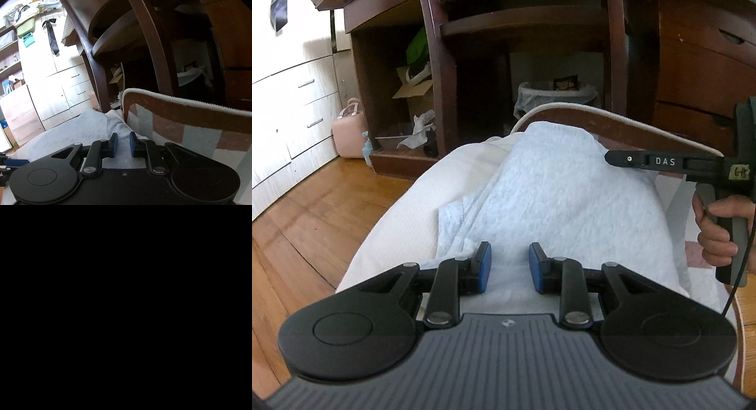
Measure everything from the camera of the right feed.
For this image, is the camera closer to the spot at pixel (586, 363) or not, when compared with the white garment seen at (403, 227)?
Yes

Who is nearer to the camera, the spot at pixel (593, 353) or the spot at pixel (441, 67)?
The spot at pixel (593, 353)

How far is it from the spot at pixel (629, 176) over to the white garment seen at (403, 227)?
8.1in

what is distance of the spot at pixel (629, 176) to the camera
8.1in

I need to know which of the spot at pixel (376, 312) and the spot at pixel (400, 160) is farther from the camera.
The spot at pixel (400, 160)

Looking at this photo, what's the depth of the spot at pixel (373, 159)?
29.4in

I want to know how far the spot at pixel (373, 159) is from the spot at pixel (376, 312).
32.8in

